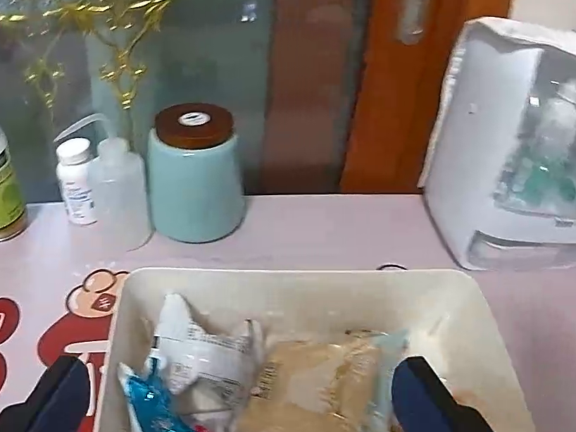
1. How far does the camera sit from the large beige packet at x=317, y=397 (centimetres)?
roughly 30.5 cm
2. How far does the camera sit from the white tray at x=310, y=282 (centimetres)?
roughly 36.6 cm
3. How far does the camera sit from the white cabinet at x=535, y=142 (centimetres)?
roughly 37.6 cm
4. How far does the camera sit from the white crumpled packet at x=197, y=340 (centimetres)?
roughly 32.8 cm
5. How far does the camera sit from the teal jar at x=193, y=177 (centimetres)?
roughly 44.4 cm
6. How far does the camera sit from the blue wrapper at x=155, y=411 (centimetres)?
roughly 29.2 cm
